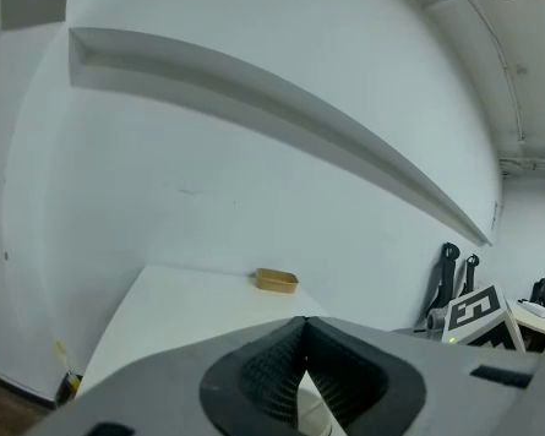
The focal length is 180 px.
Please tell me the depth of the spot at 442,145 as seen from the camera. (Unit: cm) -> 92.9cm
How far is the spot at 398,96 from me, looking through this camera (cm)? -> 72.7cm
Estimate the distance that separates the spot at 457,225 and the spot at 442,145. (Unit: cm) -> 121.7cm
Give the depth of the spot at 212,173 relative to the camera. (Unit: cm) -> 66.7cm
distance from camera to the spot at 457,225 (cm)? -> 147.6cm
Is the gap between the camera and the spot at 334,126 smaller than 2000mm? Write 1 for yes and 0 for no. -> 1
